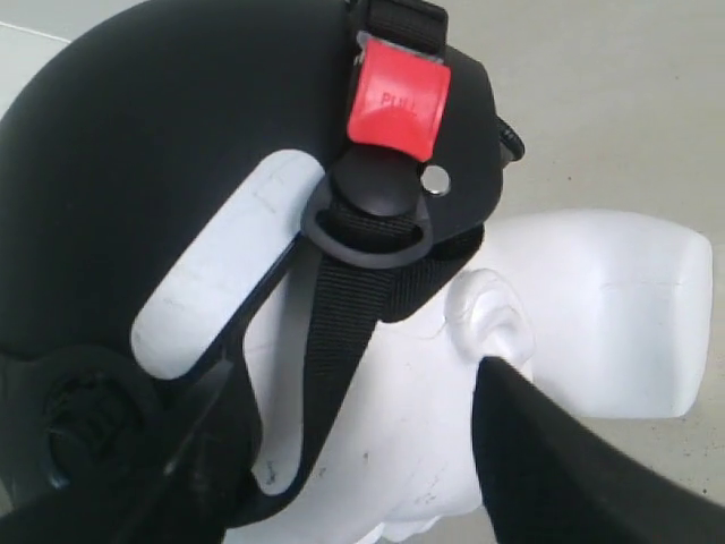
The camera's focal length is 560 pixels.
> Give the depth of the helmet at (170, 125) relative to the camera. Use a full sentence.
The helmet at (170, 125) appears at a camera distance of 15.3 centimetres.
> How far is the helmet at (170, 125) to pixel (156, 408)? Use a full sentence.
As the crow flies, the helmet at (170, 125) to pixel (156, 408) is 7.4 centimetres.
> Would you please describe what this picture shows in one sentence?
A white mannequin head wearing a black helmet with black straps and a red buckle tab lies on a pale surface, with two dark gripper fingers visible at the bottom of the view.
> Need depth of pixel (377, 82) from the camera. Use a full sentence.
The range from the camera to pixel (377, 82) is 13.7 centimetres.
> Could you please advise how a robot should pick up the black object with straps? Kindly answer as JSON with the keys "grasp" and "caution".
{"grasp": "Hold it firmly by the solid shell", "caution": "Avoid pulling on the straps or the buckle"}
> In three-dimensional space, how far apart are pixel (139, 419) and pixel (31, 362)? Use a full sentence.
The direct distance between pixel (139, 419) and pixel (31, 362) works out to 3.9 centimetres.
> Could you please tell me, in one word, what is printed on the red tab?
PULL
